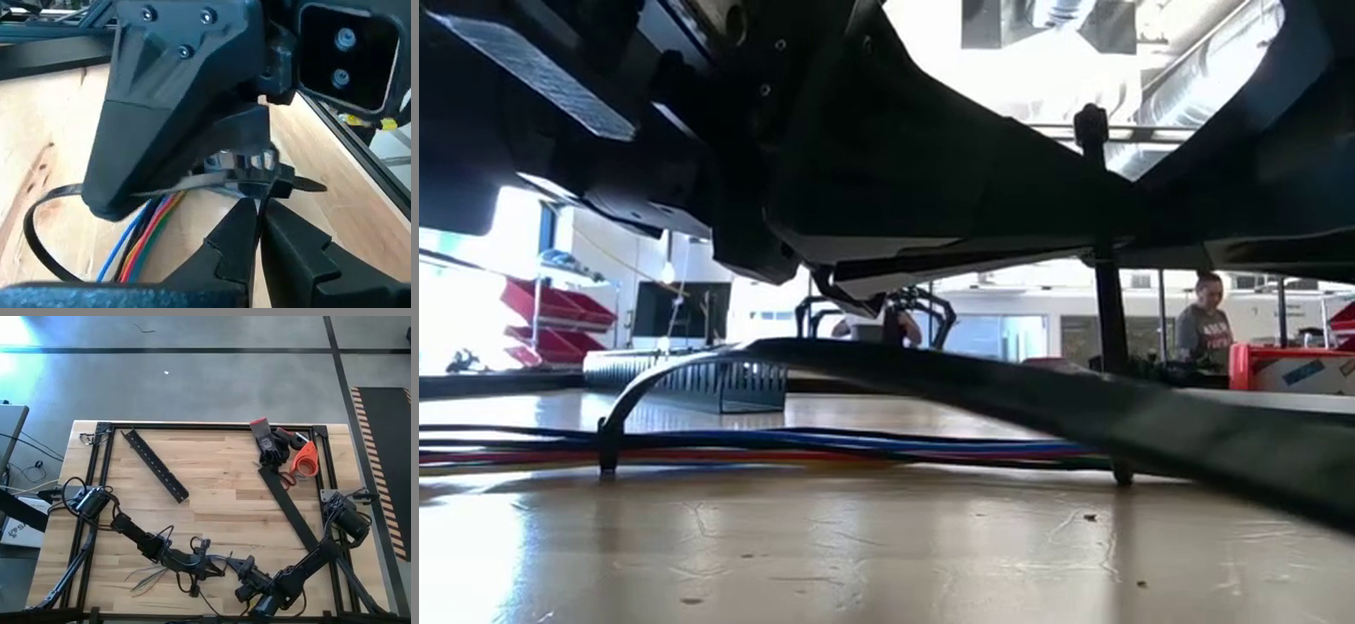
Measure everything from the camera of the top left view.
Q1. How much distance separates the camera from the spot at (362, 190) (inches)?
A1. 8.8 inches.

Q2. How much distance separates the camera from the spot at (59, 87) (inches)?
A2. 13.1 inches.

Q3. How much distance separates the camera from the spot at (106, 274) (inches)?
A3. 6.4 inches.

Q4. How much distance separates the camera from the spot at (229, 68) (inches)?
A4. 4.8 inches.

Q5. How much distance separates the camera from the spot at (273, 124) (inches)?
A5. 11.6 inches.

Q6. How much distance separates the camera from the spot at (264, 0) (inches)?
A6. 5.3 inches.

